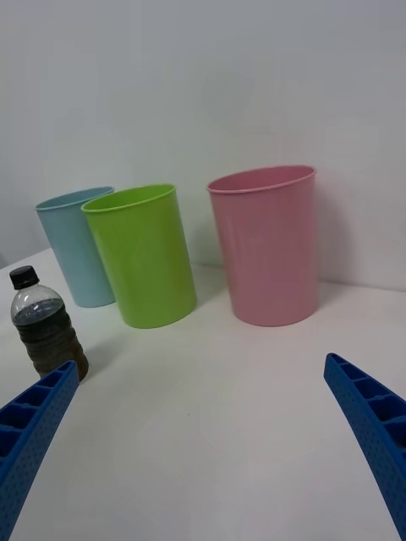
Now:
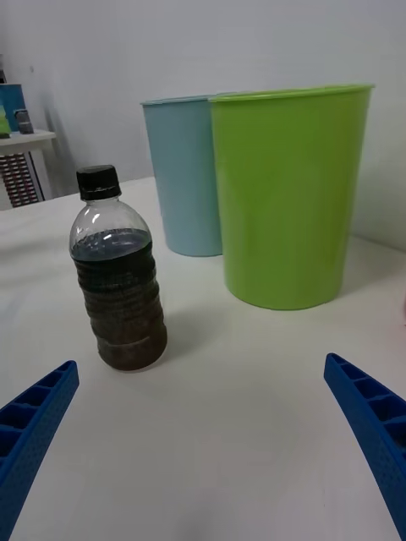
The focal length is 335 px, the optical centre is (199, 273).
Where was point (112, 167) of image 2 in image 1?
[31, 267]
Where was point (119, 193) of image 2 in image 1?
[38, 280]
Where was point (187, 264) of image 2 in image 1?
[93, 313]
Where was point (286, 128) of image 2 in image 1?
[129, 221]
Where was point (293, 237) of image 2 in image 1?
[153, 279]
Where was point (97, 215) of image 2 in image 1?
[27, 296]
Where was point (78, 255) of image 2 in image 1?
[18, 322]
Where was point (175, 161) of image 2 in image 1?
[68, 244]
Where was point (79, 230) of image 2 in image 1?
[17, 307]
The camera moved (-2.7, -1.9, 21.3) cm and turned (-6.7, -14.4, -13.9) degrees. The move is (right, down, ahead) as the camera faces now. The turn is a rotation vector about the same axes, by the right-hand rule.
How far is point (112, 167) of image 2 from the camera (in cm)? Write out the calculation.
In image 1: (31, 267)
Lens distortion: small
Without the rotation = (31, 267) rotated by (6.7, 14.4, 13.9) degrees = (134, 202)
Disparity in y = 202 - 167 = 35 px
Pixels from centre = 202 - 273 = -71 px
Depth = (focal length * move down - pixels from centre * move ahead) / disparity = (335 * (-1.9) - (-71) * 21.3) / 35 = (-636.5 - (-1512.3)) / 35 = 875.8 / 35 = 25.0 cm
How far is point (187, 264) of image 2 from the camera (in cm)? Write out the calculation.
In image 1: (93, 313)
Lens distortion: small
Without the rotation = (93, 313) rotated by (6.7, 14.4, 13.9) degrees = (179, 258)
Disparity in x = 179 - 187 = -8 px, too small to triangulate
Depth: about 51.0 cm
